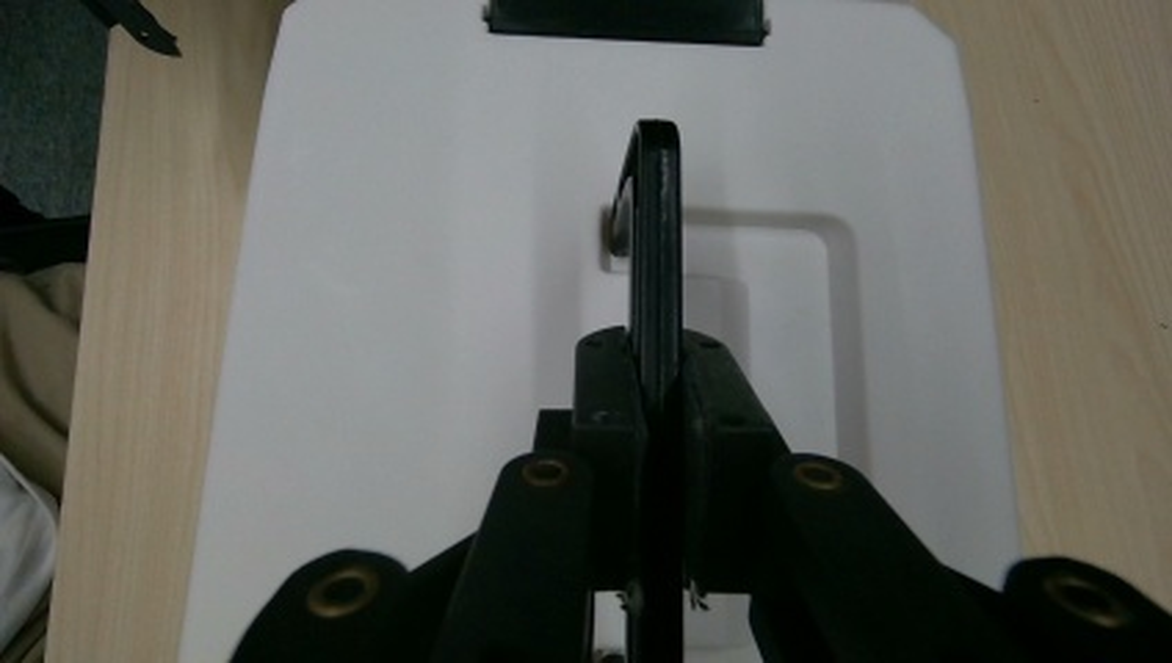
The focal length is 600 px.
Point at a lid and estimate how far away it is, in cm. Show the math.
Pixel: (418, 277)
Edge pixels: (229, 334), (985, 259)
Size in the image = √((985 - 229)² + (334 - 259)²) = 760 px
True size ≈ 15.6 cm
Distance from the camera = focal length · true size / size in the image = 600 · 15.6 / 760 = 12.3 cm
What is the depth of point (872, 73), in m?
0.136
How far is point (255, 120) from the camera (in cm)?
29.0
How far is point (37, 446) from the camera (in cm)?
33.8
